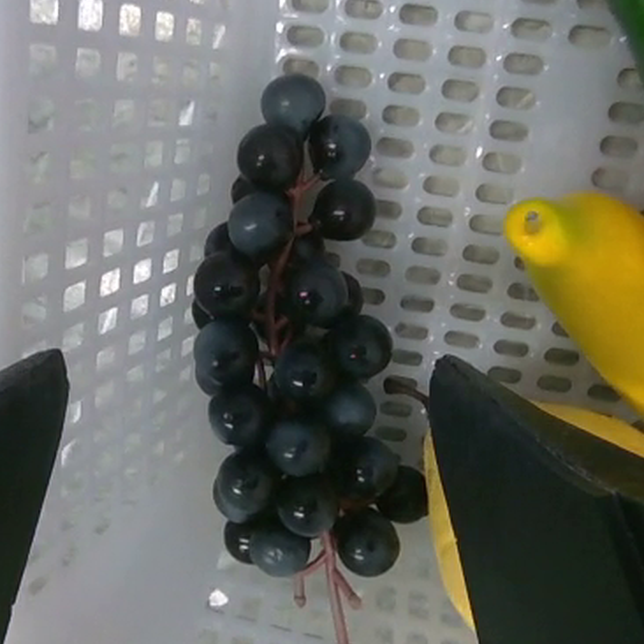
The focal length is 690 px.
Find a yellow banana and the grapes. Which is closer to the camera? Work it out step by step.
Yellow banana: pixel (641, 342), depth ≈ 17.5 cm
Grapes: pixel (289, 324), depth ≈ 19.6 cm
Depths: 17.5 < 19.6
Answer: yellow banana
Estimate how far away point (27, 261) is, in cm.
14.1
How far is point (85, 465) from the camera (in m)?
0.176
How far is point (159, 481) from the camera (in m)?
0.216
